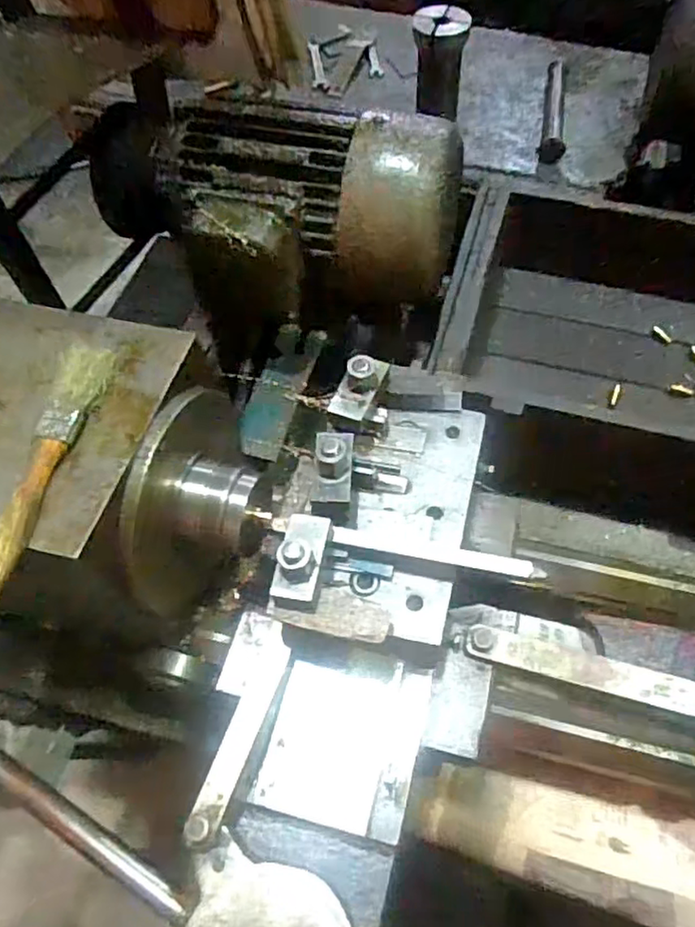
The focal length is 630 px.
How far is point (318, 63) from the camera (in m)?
0.851
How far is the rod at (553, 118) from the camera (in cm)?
76.8
